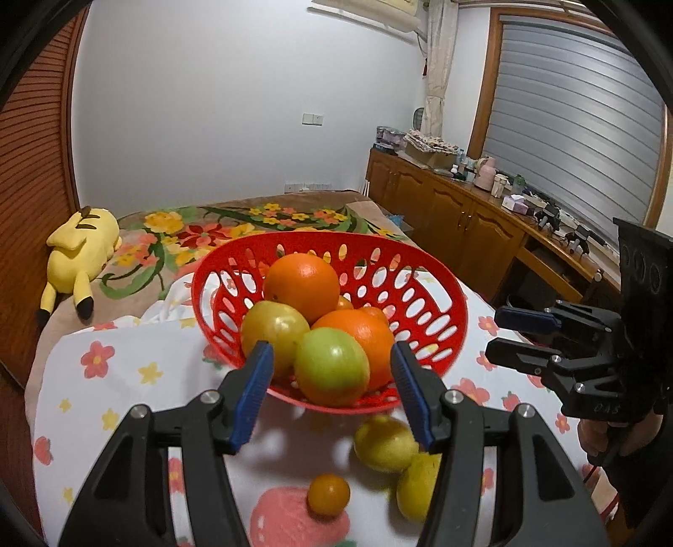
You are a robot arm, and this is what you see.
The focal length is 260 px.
Which is farther away in this picture, pixel (x=329, y=244) or pixel (x=490, y=126)?
Answer: pixel (x=490, y=126)
Which is farther away in this picture, pixel (x=233, y=339) or pixel (x=150, y=206)?
Answer: pixel (x=150, y=206)
Which is farther away in this picture, pixel (x=237, y=270) or pixel (x=158, y=188)?
Answer: pixel (x=158, y=188)
How far is pixel (x=150, y=206) away from pixel (x=313, y=320)? No need to be exact.
Answer: 2.06 m
Now find how far pixel (x=158, y=188) is from pixel (x=490, y=126). No need to be exact.
Answer: 2.61 m
depth of pixel (x=313, y=320)
No need to be exact.
Answer: 0.25 m
Distance between pixel (x=233, y=339) and pixel (x=237, y=270) please
No need to be exact.
Answer: 0.08 m
